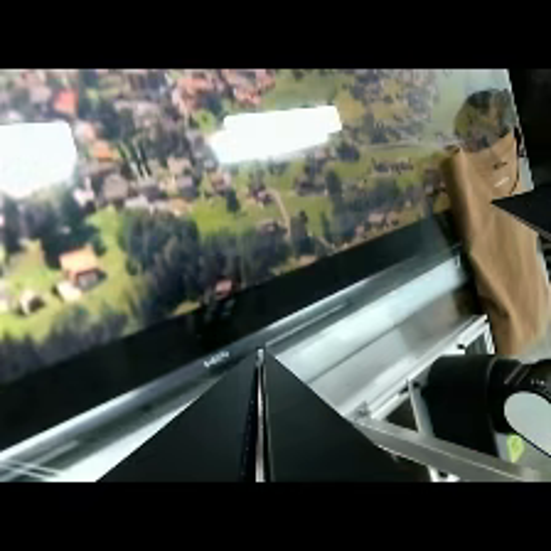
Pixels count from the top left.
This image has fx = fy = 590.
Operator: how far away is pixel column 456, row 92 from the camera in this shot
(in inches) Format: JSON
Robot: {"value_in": 34.7}
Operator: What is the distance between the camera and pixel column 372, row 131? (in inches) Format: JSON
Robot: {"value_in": 28.1}
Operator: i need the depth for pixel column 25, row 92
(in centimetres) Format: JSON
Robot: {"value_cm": 40.8}
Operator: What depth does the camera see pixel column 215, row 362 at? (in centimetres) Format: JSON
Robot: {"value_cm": 49.4}
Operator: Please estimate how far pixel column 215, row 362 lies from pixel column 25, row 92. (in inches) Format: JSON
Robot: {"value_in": 9.8}
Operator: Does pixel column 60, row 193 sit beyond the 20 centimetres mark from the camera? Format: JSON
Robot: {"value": true}
